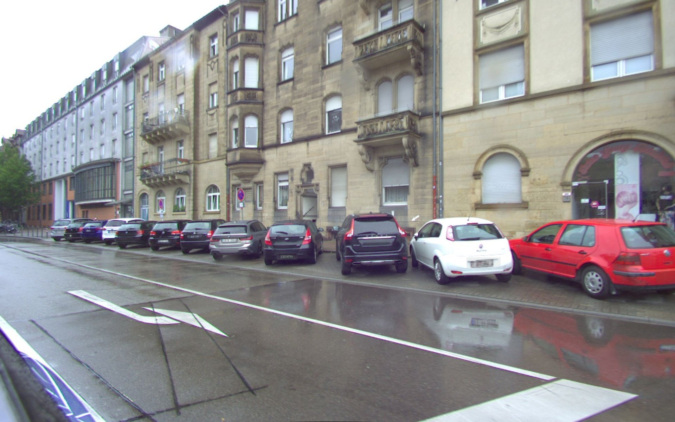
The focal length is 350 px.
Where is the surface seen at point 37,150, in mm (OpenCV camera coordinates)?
(-49568, -9740, 59004)

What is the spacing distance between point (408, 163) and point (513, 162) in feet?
13.5

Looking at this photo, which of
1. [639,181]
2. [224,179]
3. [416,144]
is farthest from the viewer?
[224,179]

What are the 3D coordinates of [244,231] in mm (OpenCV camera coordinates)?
(-3243, 770, 12937)

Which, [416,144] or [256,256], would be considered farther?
[416,144]

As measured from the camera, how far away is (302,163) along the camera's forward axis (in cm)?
1935

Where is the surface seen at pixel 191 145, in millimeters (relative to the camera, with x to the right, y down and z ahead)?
(-10532, -4653, 26184)

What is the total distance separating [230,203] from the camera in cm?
2356

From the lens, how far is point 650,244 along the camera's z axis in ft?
19.7

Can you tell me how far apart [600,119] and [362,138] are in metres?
8.36

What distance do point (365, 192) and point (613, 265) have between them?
36.4 feet

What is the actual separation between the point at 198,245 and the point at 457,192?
11133mm

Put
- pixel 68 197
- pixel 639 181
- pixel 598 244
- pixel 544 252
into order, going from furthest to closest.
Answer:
pixel 68 197 → pixel 639 181 → pixel 544 252 → pixel 598 244

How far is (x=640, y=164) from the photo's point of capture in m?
10.7

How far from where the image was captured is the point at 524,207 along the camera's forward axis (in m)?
12.4

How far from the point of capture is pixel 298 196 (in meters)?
19.7

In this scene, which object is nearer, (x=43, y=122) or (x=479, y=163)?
(x=479, y=163)

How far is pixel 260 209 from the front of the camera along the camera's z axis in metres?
22.0

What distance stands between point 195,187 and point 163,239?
9.87 meters

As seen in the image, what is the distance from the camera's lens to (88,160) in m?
42.5

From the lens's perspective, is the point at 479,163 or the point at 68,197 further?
the point at 68,197

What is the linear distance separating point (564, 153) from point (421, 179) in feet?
16.8

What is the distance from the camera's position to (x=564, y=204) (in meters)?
11.6
